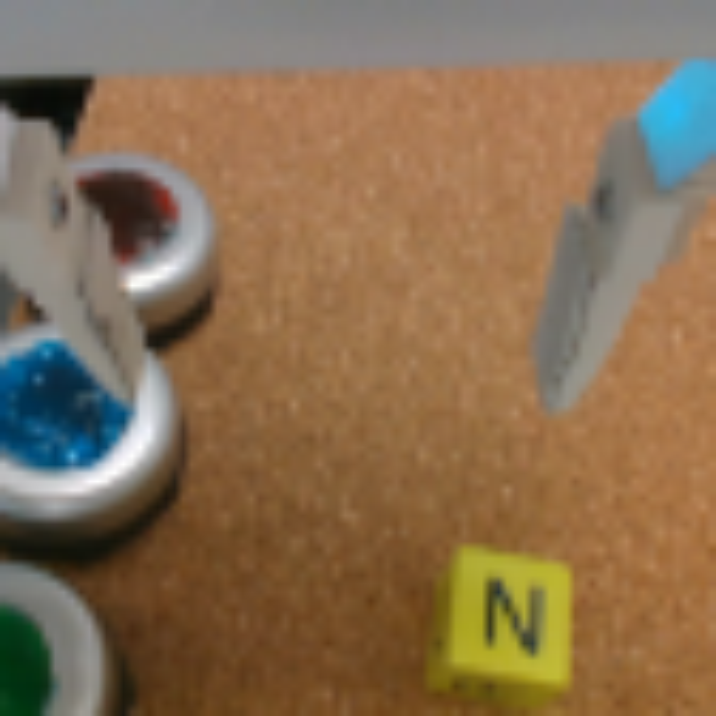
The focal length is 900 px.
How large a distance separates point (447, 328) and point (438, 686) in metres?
0.133

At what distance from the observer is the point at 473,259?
1.189ft

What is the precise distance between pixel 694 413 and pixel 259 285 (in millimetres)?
170

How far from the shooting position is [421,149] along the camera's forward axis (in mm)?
392

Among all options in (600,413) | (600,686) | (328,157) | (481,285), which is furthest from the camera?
(328,157)

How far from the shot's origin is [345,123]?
1.295 feet

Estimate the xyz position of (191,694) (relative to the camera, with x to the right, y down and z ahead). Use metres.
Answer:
(-0.051, 0.098, 0.264)

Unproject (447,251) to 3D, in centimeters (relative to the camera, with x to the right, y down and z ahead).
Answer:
(3.3, -4.4, 36.3)

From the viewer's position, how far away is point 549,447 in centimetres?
32.1

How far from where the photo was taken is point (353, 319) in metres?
0.340

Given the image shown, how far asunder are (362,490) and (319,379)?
46mm

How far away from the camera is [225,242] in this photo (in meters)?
0.352

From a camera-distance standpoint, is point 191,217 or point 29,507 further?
point 191,217

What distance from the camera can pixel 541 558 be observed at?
0.298 metres

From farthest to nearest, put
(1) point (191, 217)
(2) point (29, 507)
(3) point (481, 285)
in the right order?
(3) point (481, 285) → (1) point (191, 217) → (2) point (29, 507)

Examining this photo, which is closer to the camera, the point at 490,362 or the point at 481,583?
the point at 481,583

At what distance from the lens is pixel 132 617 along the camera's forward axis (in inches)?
10.76

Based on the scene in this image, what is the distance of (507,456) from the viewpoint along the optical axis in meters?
0.317

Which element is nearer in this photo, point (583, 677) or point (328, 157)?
point (583, 677)

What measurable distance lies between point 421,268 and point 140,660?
17.8cm

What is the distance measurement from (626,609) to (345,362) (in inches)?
5.02

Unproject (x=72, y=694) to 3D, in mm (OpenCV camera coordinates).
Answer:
(-74, 85, 229)
